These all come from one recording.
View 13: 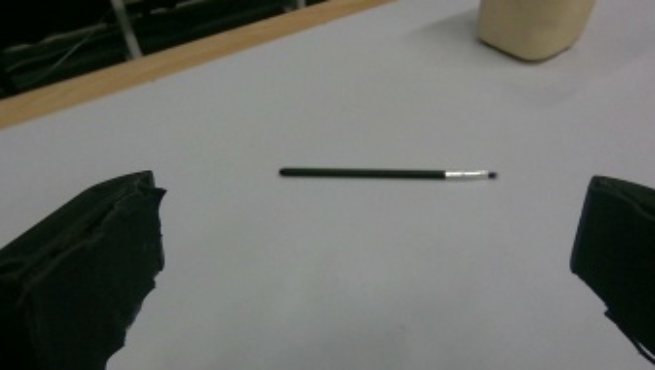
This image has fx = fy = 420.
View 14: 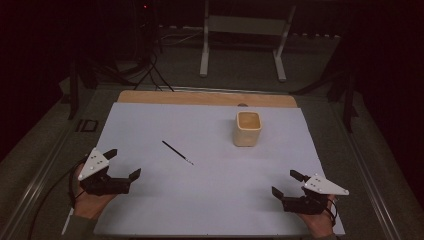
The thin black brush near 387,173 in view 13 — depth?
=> roughly 29.4 centimeters
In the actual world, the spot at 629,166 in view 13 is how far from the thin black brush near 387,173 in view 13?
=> roughly 17.4 centimeters
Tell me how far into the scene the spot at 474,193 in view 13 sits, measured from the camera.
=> roughly 28.2 centimeters
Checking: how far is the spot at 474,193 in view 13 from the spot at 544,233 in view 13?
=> roughly 4.9 centimeters
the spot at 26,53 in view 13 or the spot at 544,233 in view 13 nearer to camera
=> the spot at 544,233 in view 13
